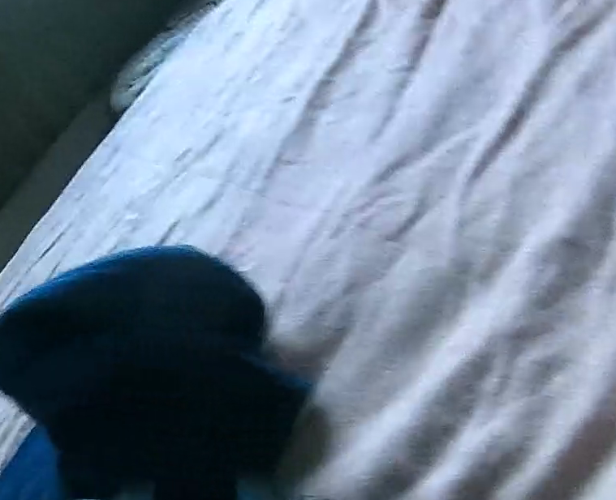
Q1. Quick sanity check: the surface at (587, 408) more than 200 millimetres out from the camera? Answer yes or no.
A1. no

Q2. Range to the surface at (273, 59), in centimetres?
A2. 37.4 centimetres from the camera.

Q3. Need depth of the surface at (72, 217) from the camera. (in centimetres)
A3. Maybe 51.8 centimetres.

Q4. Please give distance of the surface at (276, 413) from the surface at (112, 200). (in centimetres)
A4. Roughly 34.0 centimetres.

